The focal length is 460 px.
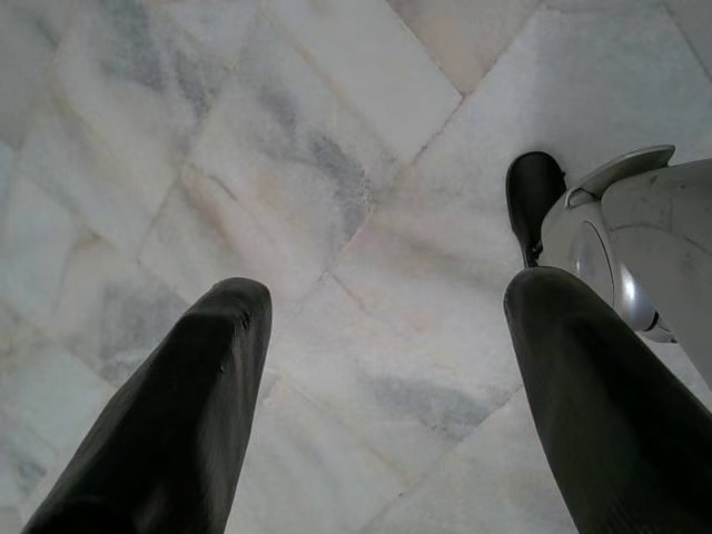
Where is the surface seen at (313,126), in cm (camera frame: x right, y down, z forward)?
(-6.8, -19.7, 62.6)

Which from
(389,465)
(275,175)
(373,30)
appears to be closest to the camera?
(373,30)

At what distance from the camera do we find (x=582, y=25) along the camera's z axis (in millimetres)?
524

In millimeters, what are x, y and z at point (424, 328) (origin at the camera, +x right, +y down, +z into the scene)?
(91, 89, 664)

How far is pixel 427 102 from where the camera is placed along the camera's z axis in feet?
1.913

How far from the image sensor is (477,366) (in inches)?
25.95

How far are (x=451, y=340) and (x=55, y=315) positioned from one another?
0.744 metres

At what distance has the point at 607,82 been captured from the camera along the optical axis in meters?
0.533

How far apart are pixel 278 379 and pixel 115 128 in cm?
47.9

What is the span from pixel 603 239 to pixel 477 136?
0.380 meters

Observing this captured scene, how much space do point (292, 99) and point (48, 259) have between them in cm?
56.5

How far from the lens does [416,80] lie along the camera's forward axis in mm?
579

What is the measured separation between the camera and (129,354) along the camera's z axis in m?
0.828

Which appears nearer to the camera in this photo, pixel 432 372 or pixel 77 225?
pixel 432 372

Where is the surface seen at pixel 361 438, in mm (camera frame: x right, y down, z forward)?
(-3, 279, 738)

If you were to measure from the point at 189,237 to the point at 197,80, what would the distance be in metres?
0.237

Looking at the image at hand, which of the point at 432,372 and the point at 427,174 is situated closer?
the point at 427,174

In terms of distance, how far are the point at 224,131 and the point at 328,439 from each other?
0.517 meters

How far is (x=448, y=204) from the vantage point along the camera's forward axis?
61.0 cm

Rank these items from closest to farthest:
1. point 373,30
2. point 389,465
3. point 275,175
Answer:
point 373,30, point 275,175, point 389,465

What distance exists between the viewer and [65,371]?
2.909ft

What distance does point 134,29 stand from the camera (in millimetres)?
657
